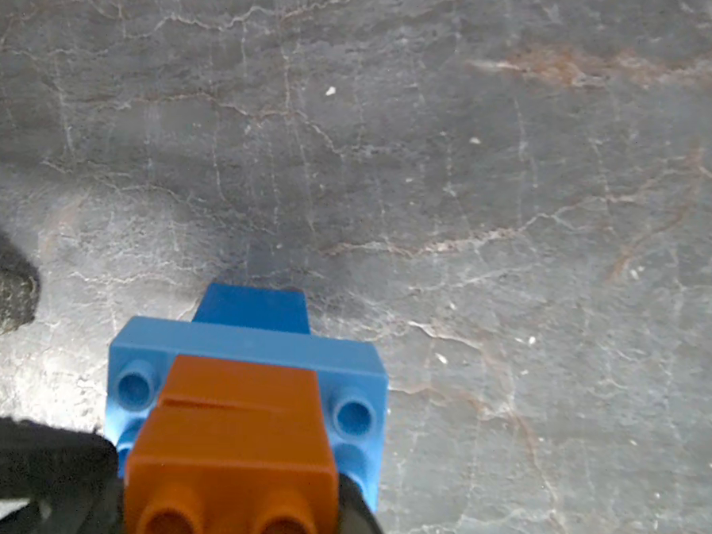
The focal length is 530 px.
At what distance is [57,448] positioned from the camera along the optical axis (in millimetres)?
89

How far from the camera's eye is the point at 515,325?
19.0 cm

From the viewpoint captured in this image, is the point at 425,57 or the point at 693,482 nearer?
the point at 425,57

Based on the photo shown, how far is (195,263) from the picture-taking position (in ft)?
0.563

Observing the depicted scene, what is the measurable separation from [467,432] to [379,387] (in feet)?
0.267

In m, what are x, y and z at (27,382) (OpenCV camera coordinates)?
(-0.115, 0.039, 0.172)

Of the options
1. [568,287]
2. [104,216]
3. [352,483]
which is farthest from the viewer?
[568,287]

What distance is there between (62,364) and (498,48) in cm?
17.2

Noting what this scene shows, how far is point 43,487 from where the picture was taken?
0.088 meters

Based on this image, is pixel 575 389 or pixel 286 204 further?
pixel 575 389

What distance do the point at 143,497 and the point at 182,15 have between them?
0.132 m

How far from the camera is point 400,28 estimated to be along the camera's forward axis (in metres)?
0.166

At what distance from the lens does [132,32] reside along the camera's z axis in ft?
0.502

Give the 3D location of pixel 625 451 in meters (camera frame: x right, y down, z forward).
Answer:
(0.081, 0.053, 0.204)

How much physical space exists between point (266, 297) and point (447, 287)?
0.193ft

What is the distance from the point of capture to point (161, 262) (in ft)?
0.557

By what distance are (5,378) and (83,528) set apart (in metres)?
0.124

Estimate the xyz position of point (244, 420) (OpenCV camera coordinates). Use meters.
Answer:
(-0.020, 0.025, 0.094)

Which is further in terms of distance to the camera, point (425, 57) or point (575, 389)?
point (575, 389)

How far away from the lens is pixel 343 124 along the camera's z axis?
0.555 feet

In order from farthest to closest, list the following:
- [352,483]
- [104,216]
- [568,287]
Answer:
[568,287]
[104,216]
[352,483]

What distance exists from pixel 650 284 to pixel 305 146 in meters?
0.114

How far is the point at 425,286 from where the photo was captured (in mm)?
184
